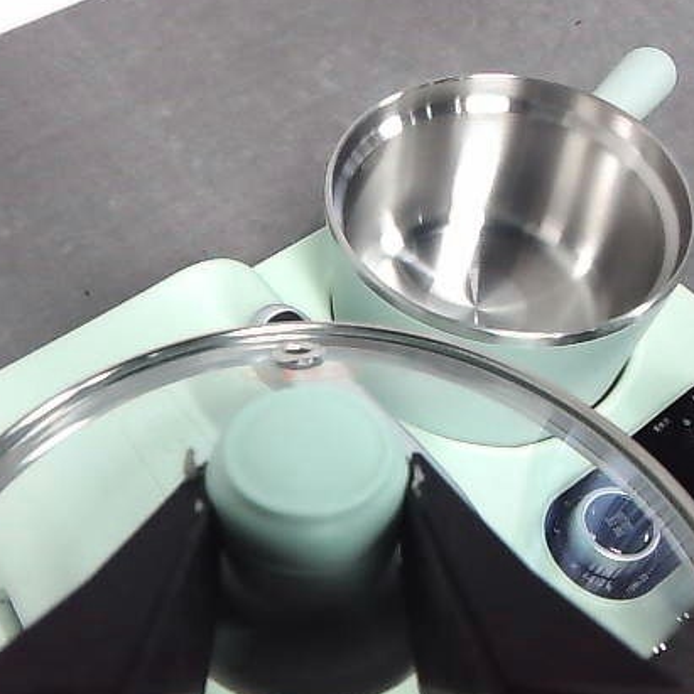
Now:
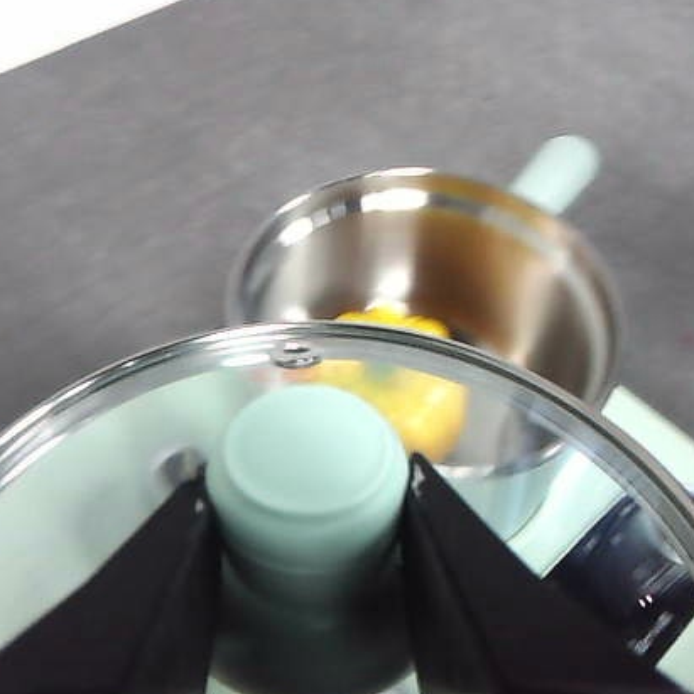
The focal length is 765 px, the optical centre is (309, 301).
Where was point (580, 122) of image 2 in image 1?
[671, 48]
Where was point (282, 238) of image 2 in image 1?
[382, 132]
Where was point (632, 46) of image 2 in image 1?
out of view
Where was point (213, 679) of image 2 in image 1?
moved
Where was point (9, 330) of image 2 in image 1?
[118, 226]
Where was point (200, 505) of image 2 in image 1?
on the gripper
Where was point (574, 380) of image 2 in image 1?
[652, 270]
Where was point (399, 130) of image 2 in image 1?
[487, 52]
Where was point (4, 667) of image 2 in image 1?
on the gripper
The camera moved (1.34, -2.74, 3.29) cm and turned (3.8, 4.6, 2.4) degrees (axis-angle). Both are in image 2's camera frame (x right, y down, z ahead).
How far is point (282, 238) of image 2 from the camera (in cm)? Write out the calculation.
In image 1: (382, 132)
Lens distortion: small
Without the rotation = (382, 132) rotated by (-3.8, -4.6, -2.4) degrees = (314, 184)
Disparity in y = 184 - 238 = -54 px
Pixels from centre = 184 - 301 = -117 px
Depth = (focal length * move down - pixels from centre * move ahead) / disparity = (765 * (-2.74) - (-117) * 3.29) / (-54) = (-2096.1 - (-384.93)) / (-54) = -1711.17 / (-54) = 31.7 cm
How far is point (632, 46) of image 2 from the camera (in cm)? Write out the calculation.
In image 1: out of view, so can't triangulate
Depth by eye ≈ 68.2 cm
